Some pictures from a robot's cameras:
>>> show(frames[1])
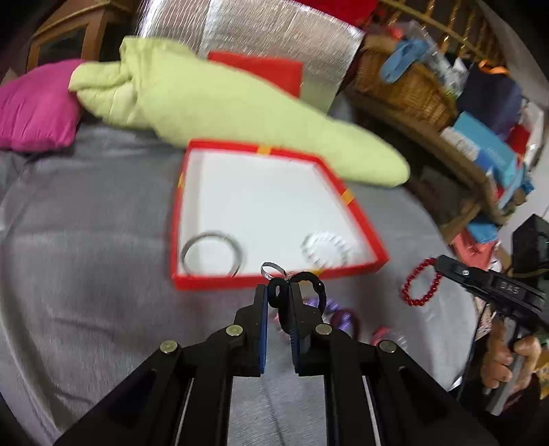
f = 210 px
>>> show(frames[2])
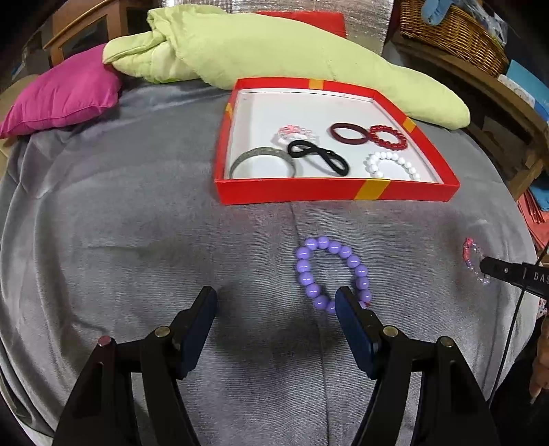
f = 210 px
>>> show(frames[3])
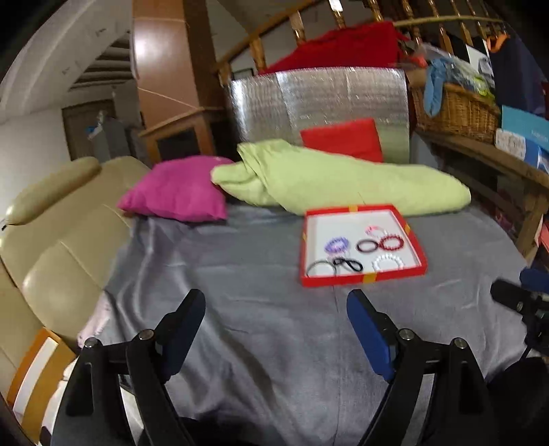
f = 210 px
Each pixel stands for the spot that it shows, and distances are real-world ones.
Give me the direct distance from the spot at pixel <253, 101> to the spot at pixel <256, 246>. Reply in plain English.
I'd say 868 millimeters.
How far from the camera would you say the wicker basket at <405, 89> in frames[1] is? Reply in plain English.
The depth is 508 millimeters.
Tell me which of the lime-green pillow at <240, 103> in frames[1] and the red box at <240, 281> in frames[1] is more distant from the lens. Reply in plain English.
The lime-green pillow is the more distant one.
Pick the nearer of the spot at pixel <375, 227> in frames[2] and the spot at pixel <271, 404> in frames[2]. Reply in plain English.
The spot at pixel <271, 404> in frames[2] is in front.
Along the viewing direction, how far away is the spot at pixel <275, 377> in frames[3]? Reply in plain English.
I'd say 264 millimeters.
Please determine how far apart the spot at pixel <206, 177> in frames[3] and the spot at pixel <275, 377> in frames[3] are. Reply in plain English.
Straight line: 631 millimeters.
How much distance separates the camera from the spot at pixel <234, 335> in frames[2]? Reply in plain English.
Its depth is about 118 millimeters.
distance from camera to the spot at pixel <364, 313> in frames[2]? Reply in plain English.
87 millimeters from the camera.
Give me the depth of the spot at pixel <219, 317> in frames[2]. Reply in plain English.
I'd say 124 millimeters.
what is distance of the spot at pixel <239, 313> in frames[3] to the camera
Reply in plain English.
375 millimeters, roughly.
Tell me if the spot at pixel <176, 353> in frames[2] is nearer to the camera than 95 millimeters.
Yes
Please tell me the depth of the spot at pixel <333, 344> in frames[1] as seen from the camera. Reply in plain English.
Roughly 69 millimeters.
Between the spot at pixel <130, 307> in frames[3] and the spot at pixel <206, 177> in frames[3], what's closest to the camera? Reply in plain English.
It looks like the spot at pixel <130, 307> in frames[3] is nearer.
